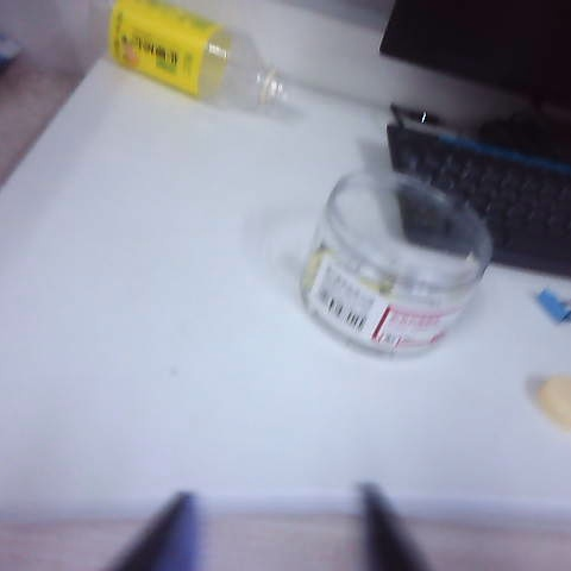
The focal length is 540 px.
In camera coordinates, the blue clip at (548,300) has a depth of 392 millimetres.
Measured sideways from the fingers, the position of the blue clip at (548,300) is 163 millimetres right.
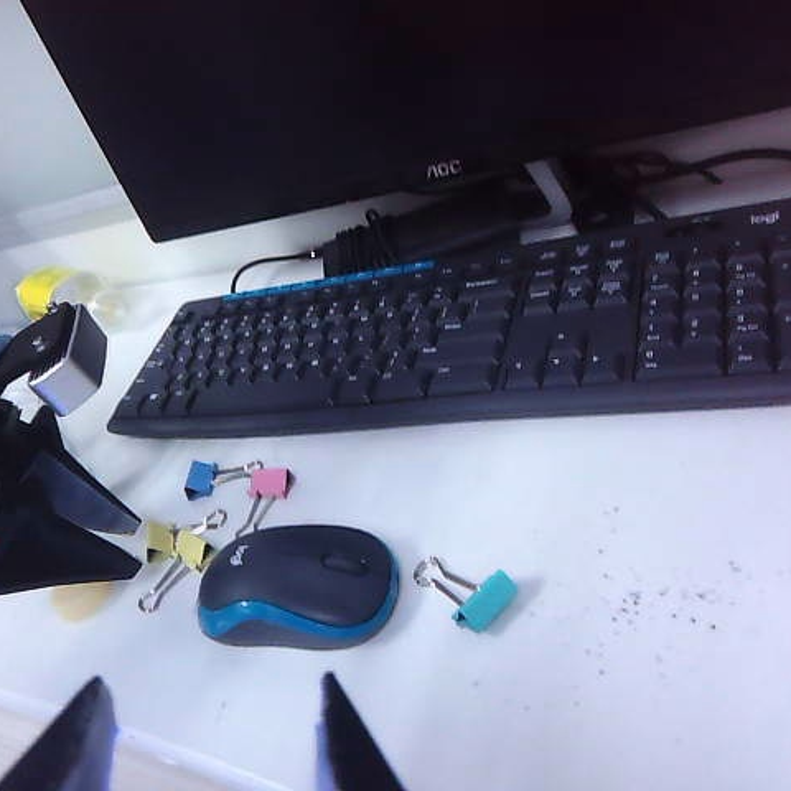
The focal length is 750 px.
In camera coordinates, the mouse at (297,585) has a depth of 328 millimetres.
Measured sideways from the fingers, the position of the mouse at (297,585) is 9 millimetres right.
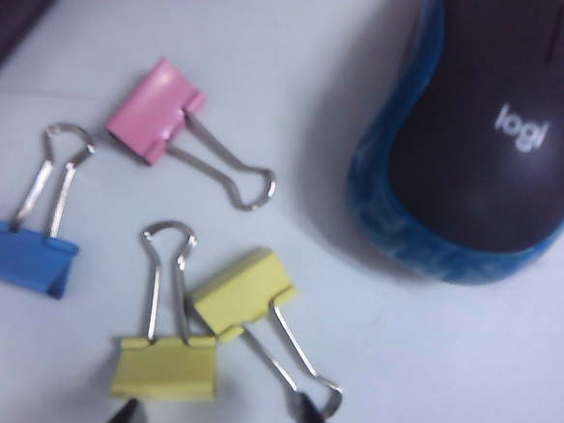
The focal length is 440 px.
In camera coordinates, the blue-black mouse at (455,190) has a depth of 100 millimetres.
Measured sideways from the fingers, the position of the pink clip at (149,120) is 23 millimetres left.
